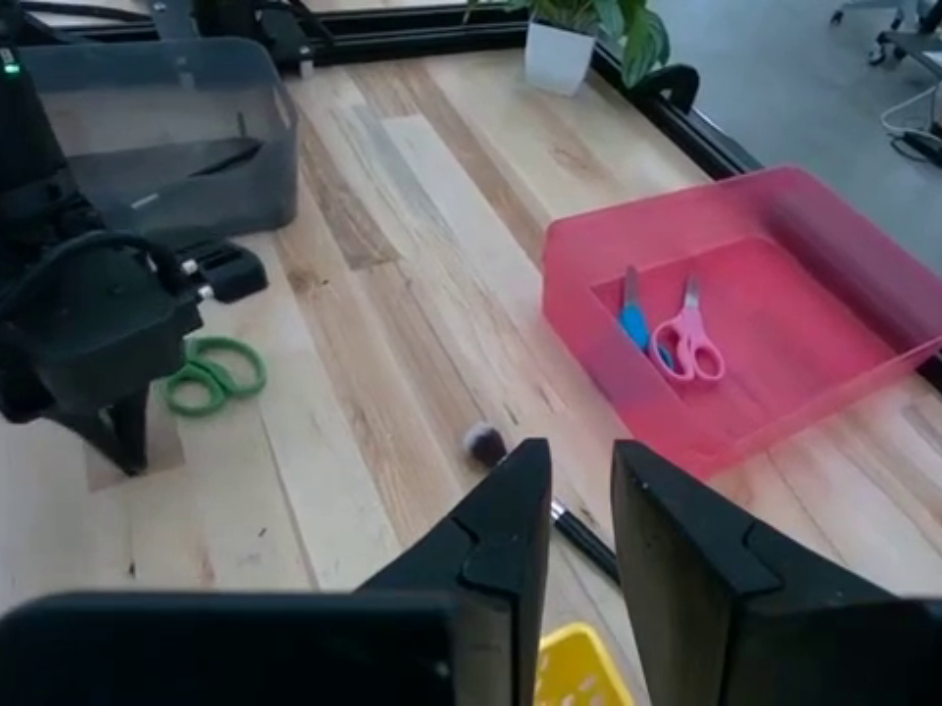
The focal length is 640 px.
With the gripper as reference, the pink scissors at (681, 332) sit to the right.
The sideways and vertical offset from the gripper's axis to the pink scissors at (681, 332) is 10.2 cm right and 8.8 cm down.
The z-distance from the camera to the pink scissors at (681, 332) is 45.5 cm.
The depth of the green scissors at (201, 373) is 37.9 cm.
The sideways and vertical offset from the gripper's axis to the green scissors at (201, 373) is 20.2 cm left and 8.7 cm down.
